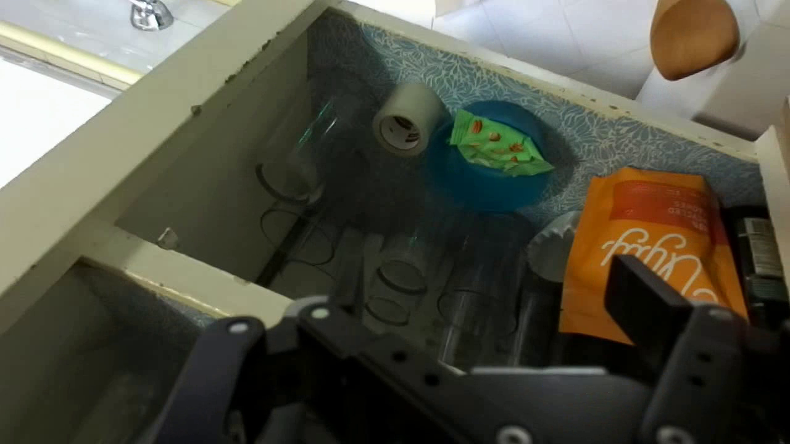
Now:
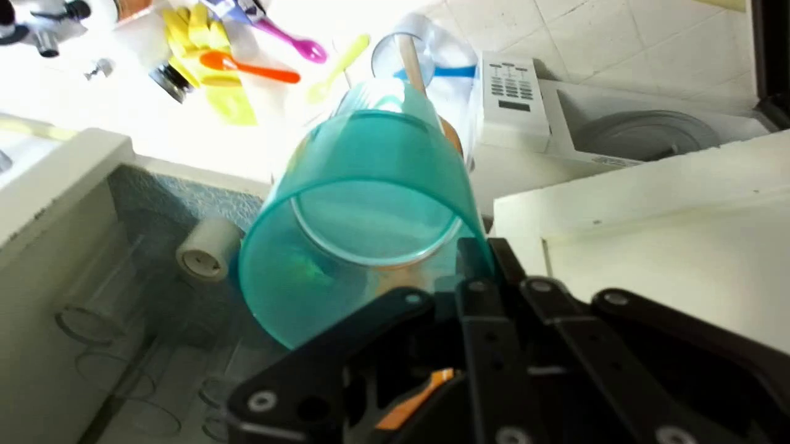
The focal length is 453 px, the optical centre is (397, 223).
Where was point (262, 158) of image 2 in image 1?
hidden
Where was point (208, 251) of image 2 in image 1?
[410, 117]
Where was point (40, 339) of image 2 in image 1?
[242, 188]
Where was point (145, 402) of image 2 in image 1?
[311, 271]
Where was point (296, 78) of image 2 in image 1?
out of view
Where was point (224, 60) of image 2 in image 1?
out of view
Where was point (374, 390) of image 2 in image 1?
on the gripper
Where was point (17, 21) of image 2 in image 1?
out of view
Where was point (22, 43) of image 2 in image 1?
out of view
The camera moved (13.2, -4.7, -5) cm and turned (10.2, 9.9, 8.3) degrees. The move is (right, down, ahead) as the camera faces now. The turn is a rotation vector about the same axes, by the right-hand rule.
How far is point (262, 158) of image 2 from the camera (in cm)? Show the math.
In image 1: hidden, so can't triangulate
Depth ≈ 89.5 cm
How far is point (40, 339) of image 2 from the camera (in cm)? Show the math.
In image 1: (242, 188)
Lens distortion: small
Without the rotation = (242, 188) rotated by (-10.2, -9.9, -8.3) degrees = (149, 300)
Shift in x = 149 - 40 = 109 px
Pixels from centre = 149 - 397 = -248 px
Depth = (focal length * move right - pixels from centre * move ahead) / shift = (453 * 13.2 - (-248) * (-5)) / 109 = (5979.6 - 1240) / 109 = 4739.6 / 109 = 43.5 cm
